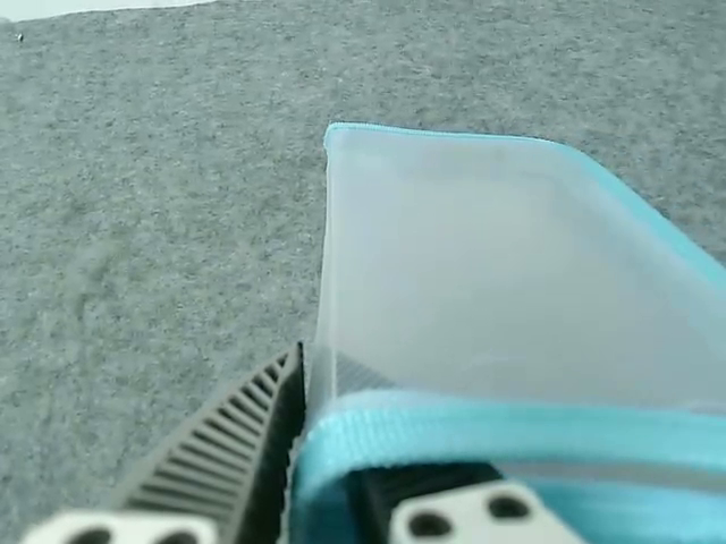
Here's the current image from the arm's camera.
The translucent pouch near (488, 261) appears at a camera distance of 8.3 in.
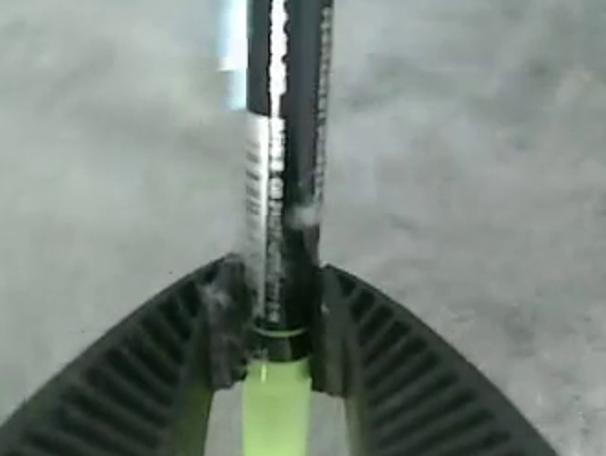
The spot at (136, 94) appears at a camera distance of 8.2 in.
